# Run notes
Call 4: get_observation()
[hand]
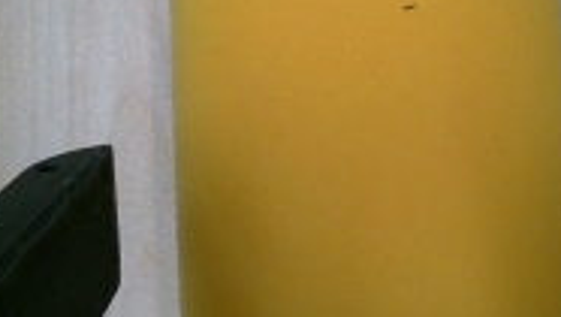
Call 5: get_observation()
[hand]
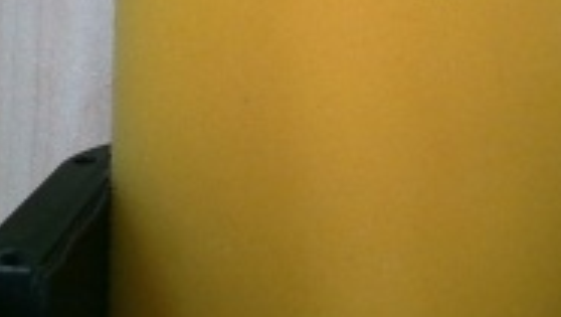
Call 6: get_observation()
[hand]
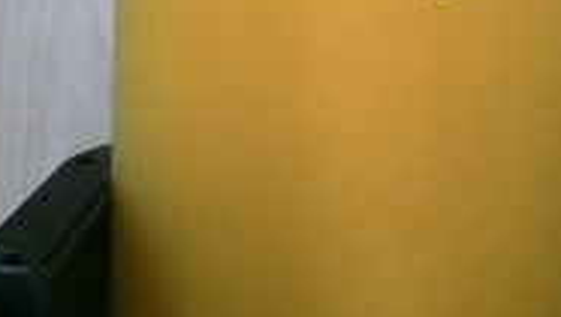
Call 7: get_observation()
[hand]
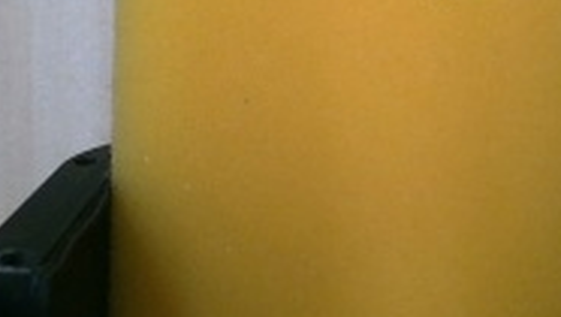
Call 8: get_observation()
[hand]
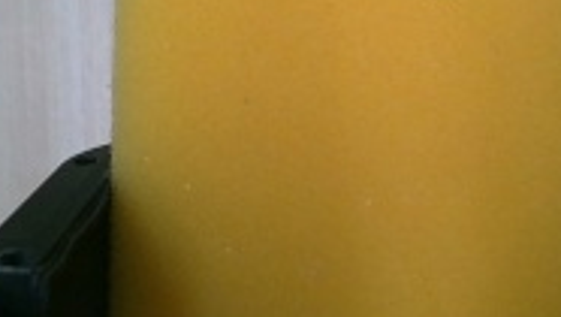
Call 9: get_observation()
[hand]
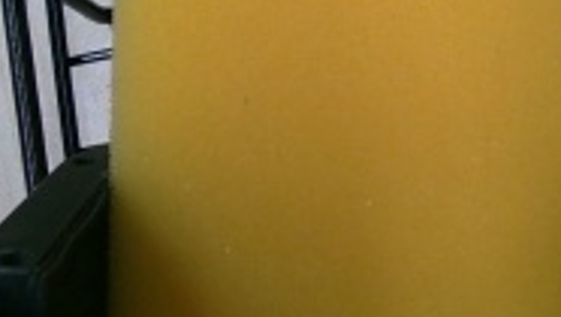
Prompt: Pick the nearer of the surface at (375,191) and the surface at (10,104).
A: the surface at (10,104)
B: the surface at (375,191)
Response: B: the surface at (375,191)

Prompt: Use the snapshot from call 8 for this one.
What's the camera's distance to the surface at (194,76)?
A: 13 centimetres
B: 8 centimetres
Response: B: 8 centimetres

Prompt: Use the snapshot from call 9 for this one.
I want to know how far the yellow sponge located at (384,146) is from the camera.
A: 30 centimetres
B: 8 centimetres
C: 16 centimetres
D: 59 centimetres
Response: B: 8 centimetres

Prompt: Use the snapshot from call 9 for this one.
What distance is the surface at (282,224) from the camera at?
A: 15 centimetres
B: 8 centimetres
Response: B: 8 centimetres

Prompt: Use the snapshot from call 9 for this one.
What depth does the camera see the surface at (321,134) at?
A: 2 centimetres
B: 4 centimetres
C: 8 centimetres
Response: C: 8 centimetres

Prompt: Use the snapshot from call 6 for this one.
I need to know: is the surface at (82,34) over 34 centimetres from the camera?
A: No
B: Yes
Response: A: No

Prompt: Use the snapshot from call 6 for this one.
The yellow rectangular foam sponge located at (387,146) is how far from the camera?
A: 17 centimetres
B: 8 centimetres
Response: B: 8 centimetres

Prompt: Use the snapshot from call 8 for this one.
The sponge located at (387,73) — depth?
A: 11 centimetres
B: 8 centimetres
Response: B: 8 centimetres

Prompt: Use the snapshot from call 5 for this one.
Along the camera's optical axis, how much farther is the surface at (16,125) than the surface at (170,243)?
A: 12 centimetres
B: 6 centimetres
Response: B: 6 centimetres

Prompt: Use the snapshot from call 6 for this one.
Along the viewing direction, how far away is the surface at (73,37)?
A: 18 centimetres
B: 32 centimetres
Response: A: 18 centimetres

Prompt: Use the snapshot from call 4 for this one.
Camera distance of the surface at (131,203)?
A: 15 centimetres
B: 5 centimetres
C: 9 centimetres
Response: A: 15 centimetres

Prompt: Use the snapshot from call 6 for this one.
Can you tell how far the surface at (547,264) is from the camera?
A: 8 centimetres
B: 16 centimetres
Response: A: 8 centimetres

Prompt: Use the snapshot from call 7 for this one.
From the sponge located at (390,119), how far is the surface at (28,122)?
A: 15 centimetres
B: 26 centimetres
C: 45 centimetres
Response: A: 15 centimetres

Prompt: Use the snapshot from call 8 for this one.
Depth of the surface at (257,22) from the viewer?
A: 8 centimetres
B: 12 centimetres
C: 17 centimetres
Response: A: 8 centimetres

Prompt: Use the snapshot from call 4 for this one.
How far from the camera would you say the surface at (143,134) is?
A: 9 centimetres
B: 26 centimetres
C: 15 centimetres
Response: C: 15 centimetres

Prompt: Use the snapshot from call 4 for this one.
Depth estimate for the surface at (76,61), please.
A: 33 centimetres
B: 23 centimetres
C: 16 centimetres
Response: C: 16 centimetres

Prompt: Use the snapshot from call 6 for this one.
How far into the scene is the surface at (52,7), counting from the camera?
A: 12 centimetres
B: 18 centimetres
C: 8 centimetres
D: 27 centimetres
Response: B: 18 centimetres

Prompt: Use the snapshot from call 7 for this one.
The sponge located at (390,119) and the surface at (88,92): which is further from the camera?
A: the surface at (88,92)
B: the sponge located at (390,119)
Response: A: the surface at (88,92)

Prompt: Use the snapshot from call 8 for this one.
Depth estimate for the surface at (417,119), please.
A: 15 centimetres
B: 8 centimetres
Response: B: 8 centimetres

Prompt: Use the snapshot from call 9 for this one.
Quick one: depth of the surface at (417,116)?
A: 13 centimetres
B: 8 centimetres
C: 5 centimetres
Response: B: 8 centimetres

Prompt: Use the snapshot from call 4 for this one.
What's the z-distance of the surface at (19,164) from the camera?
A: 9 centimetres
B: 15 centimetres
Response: B: 15 centimetres

